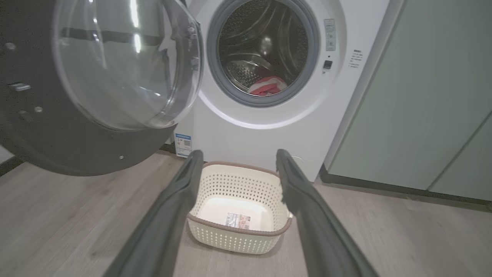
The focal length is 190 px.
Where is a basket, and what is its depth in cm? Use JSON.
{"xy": [240, 191], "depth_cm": 68.1}
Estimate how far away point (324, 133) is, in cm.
65.6
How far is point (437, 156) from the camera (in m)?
0.647
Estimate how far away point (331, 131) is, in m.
0.648
